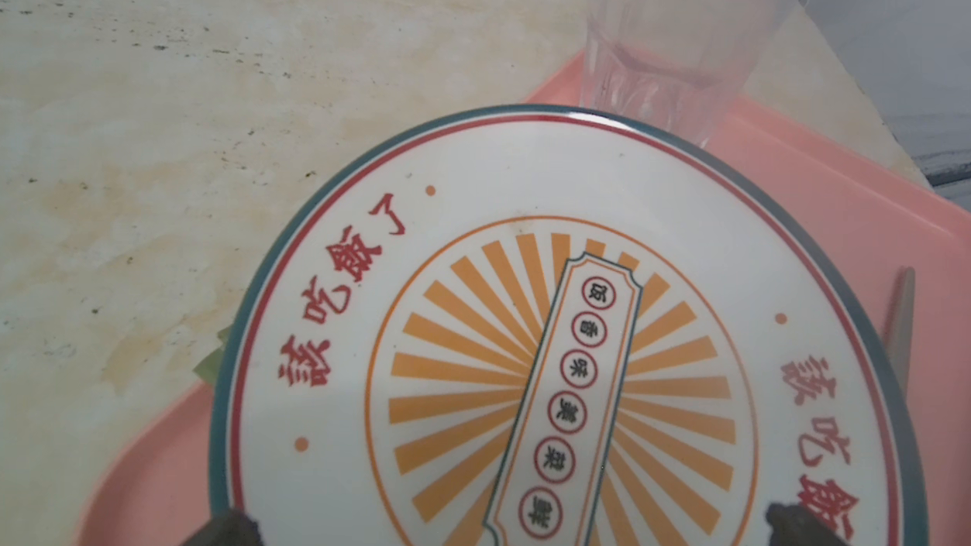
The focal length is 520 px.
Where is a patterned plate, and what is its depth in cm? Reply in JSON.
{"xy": [553, 356], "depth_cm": 17.3}
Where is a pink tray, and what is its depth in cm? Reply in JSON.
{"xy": [879, 224], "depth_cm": 24.2}
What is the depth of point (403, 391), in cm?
16.0
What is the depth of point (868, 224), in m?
0.241
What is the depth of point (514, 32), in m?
0.315
